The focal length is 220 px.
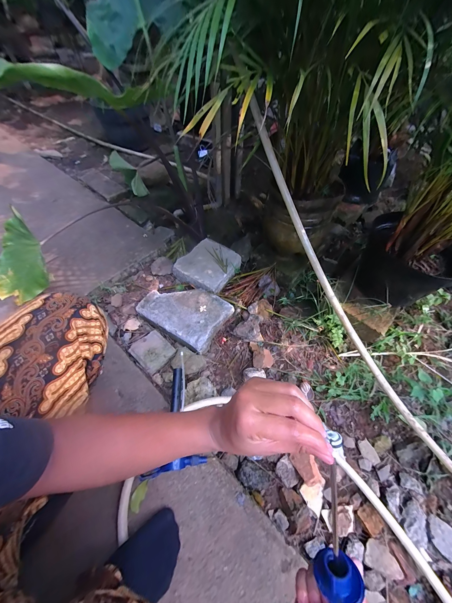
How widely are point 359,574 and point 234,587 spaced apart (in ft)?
0.906

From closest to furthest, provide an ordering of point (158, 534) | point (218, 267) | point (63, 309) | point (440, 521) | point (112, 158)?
point (63, 309) < point (158, 534) < point (440, 521) < point (218, 267) < point (112, 158)

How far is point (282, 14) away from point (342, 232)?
32.27 inches

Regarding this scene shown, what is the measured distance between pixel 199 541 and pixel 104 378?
0.423 meters

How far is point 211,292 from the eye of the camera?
2.575 ft

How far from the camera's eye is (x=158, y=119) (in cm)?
184.1

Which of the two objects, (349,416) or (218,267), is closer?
(349,416)

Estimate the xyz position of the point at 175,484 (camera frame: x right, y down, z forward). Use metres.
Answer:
(-0.111, 0.398, 0.487)

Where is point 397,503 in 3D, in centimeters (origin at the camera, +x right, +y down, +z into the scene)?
(37.4, 44.2, 48.9)

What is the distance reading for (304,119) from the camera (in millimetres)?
558

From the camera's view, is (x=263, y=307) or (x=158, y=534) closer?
(x=158, y=534)

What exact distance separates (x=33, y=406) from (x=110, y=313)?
1.638ft

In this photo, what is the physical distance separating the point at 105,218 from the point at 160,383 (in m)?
0.802

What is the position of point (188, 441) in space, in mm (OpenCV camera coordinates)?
(-46, 172, 274)

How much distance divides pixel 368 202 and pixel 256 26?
1.011 meters

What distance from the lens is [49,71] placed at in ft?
1.088

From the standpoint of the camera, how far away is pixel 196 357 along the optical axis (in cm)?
68.1

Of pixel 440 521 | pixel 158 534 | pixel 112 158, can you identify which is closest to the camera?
pixel 158 534

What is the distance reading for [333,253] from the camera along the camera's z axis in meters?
0.988

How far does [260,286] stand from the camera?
2.804 feet

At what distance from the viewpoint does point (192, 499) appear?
0.473m

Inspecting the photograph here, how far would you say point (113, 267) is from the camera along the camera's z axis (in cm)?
88.2
